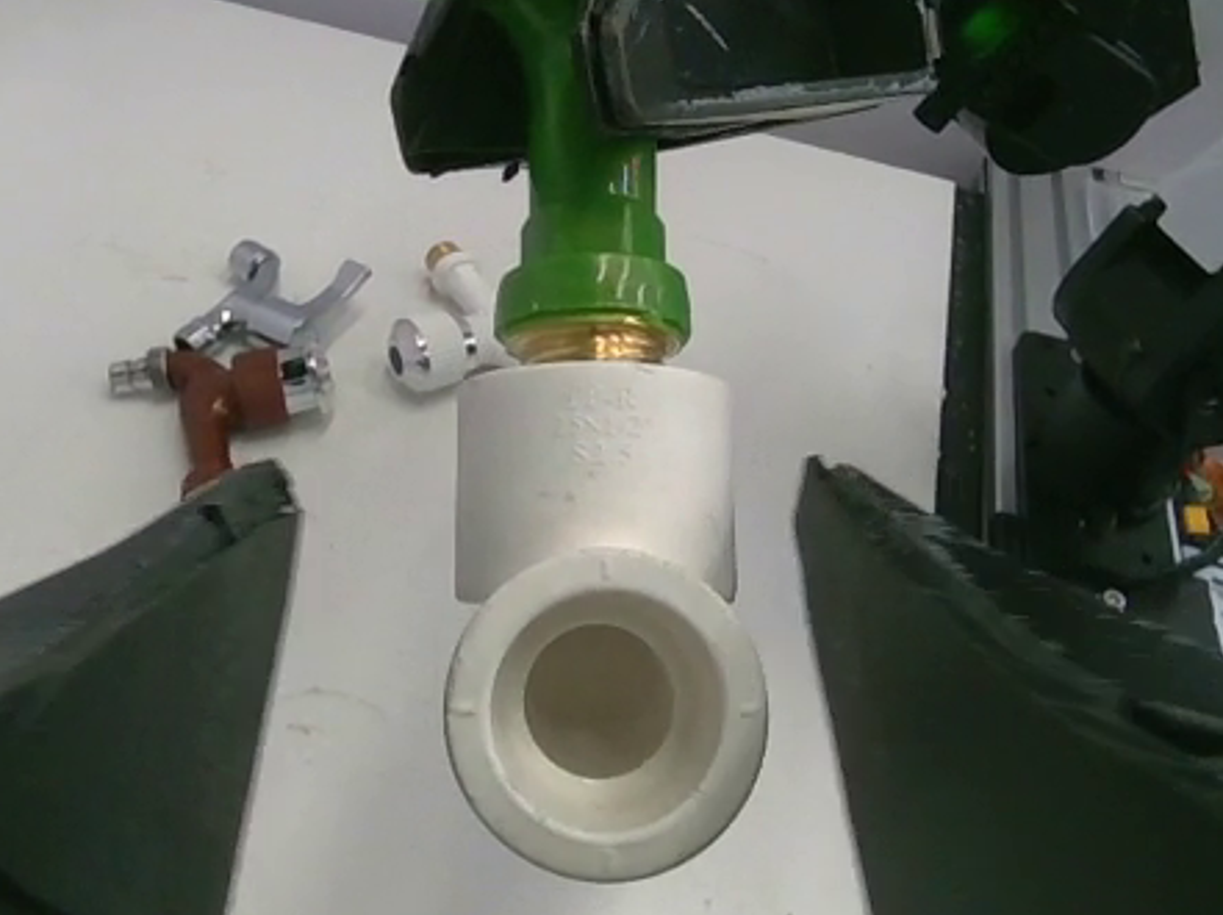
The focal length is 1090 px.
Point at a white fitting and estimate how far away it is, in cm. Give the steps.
Position in the image: (603, 680)
Edge pixels: (607, 364), (607, 880)
Size in pixels = 880 - 364 = 516 px
Actual size ≈ 6.2 cm
Depth = focal length × actual size / size in pixels = 1090 × 6.2 / 516 = 13.1 cm
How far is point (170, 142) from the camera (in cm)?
67.7
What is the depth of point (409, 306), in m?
0.590
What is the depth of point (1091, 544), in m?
0.508
